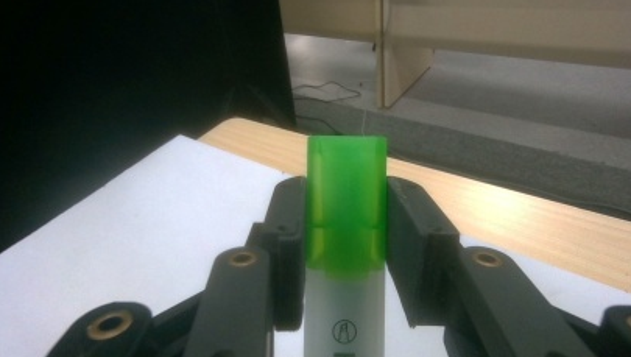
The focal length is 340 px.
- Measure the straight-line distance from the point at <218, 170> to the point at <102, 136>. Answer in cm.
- 67.4 centimeters
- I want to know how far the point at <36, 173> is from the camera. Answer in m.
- 0.798 meters
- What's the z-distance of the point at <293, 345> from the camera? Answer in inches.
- 9.5 inches
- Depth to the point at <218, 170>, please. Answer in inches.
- 16.3 inches
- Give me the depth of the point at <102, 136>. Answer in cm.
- 90.2 centimeters
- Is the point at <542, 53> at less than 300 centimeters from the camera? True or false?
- true
